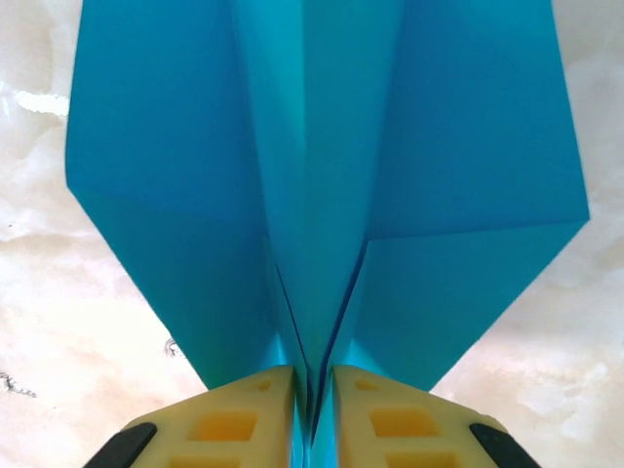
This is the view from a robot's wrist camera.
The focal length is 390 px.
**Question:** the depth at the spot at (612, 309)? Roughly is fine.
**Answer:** Its depth is about 11 centimeters.

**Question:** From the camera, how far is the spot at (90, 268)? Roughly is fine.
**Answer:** Close to 11 centimeters.

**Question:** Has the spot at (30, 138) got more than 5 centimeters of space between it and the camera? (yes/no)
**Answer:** yes

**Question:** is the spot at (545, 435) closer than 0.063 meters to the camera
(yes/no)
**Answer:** no

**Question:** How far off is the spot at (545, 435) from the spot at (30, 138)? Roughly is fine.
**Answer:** About 18 centimeters.

